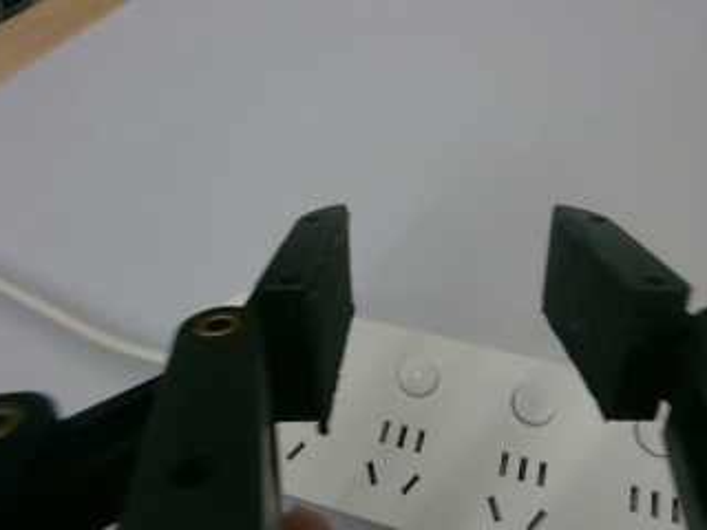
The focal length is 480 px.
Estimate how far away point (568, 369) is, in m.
0.175
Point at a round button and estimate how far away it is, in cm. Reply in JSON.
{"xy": [420, 374], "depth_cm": 17.7}
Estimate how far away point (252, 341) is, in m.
0.071
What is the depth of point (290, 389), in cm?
8.2
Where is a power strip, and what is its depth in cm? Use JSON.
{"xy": [471, 444], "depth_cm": 16.6}
